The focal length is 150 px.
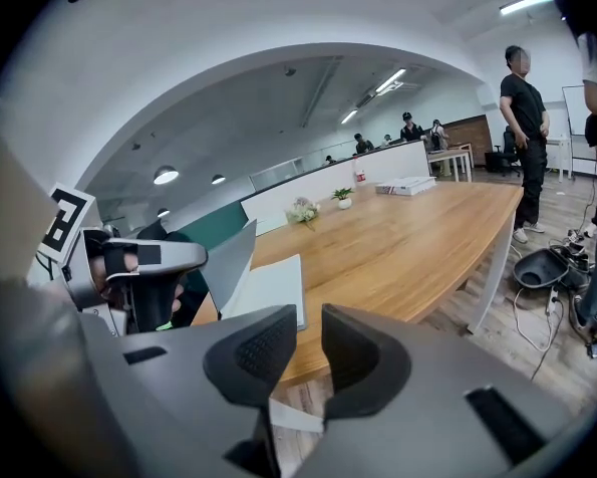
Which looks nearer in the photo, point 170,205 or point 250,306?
point 250,306

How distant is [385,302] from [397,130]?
5.983 m

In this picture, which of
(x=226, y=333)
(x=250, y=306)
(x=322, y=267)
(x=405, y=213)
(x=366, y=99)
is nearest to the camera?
(x=226, y=333)

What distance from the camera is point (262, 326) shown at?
0.251ft

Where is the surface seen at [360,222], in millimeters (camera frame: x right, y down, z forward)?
(190, -50, 439)

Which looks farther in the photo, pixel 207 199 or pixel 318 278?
pixel 207 199

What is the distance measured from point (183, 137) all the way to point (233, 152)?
6.260 ft

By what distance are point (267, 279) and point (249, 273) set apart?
0.277 ft

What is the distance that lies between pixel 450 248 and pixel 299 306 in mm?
270

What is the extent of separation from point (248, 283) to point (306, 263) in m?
0.145

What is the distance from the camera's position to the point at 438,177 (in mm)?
2904

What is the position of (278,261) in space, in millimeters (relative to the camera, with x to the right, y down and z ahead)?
(-55, 62, 414)

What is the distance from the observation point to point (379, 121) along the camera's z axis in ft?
13.732

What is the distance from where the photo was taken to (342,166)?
1029 millimetres

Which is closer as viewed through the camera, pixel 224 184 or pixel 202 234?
pixel 202 234

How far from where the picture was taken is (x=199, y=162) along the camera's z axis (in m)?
4.501

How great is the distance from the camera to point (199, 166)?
455.4cm

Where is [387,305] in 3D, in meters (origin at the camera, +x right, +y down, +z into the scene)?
(0.113, 0.087, 0.169)

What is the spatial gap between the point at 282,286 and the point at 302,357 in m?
0.145

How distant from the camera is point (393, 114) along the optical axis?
11.736 feet

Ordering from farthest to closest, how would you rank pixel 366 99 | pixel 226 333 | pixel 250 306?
pixel 366 99 → pixel 250 306 → pixel 226 333

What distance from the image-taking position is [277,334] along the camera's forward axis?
0.087 m

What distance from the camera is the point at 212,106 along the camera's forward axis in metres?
2.537
